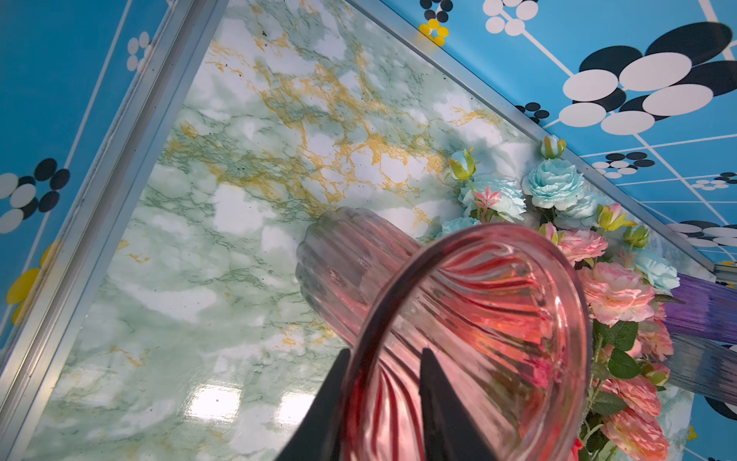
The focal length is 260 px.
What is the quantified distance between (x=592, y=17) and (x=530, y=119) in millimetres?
161

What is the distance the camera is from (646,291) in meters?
0.298

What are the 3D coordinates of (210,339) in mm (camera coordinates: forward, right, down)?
(240, -159, 107)

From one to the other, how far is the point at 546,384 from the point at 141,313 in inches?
11.58

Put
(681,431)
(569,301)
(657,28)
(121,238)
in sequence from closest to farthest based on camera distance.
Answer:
(569,301), (121,238), (657,28), (681,431)

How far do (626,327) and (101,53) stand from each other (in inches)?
22.81

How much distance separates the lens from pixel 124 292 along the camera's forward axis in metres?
0.214

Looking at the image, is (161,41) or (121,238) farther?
(161,41)

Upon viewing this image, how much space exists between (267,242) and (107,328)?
0.444 feet

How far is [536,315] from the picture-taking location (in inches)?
4.28

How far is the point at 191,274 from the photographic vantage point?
0.761 ft

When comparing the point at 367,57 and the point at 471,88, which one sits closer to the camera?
the point at 367,57

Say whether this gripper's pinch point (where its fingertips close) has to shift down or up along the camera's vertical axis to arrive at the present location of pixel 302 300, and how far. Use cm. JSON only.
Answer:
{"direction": "down", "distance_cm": 3.2}

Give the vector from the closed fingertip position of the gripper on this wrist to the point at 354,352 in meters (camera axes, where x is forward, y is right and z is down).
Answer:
(-0.027, -0.007, -0.017)

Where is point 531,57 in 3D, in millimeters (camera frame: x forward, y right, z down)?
(321, 187, -186)

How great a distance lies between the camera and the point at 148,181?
0.218 meters

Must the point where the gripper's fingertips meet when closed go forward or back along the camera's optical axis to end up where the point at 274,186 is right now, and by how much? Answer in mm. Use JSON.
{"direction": "forward", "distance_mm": 161}

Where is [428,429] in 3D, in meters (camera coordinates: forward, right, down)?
(0.078, 0.014, 0.060)

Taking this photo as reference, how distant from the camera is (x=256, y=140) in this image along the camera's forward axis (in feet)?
0.814

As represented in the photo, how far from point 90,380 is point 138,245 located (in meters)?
0.106

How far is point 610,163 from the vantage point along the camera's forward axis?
0.455m

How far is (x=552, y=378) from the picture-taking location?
10.5cm

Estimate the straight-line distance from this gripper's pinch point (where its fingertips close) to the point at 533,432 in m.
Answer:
0.067

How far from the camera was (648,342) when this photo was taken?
436 mm

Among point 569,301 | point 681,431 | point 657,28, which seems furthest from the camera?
point 681,431

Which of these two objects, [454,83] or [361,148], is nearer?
[361,148]

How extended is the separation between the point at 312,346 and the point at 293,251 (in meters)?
0.100
